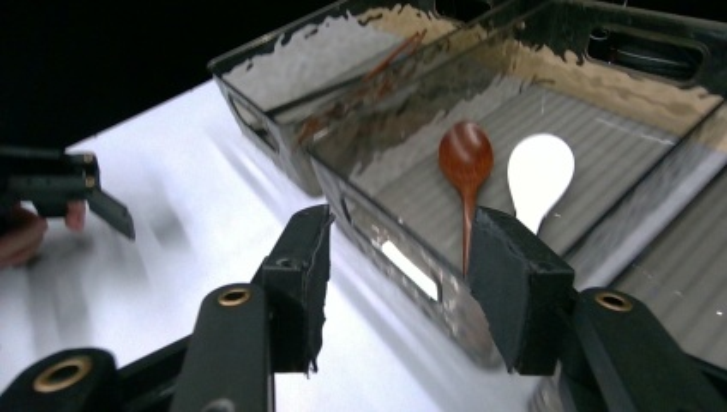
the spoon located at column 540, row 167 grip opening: 4.3 cm
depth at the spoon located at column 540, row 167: 26.0 cm
